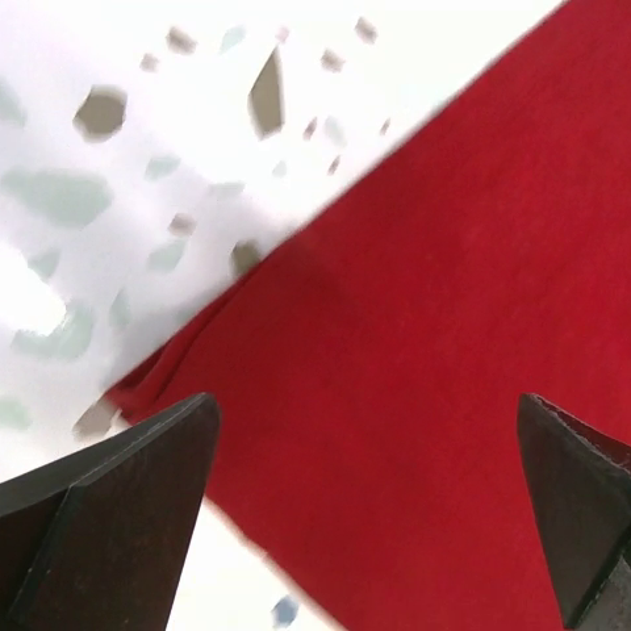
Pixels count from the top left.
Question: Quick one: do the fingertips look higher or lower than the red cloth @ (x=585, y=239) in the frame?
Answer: lower

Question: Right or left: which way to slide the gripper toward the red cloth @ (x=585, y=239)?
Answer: right

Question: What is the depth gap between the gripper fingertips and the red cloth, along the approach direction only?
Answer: 130 millimeters

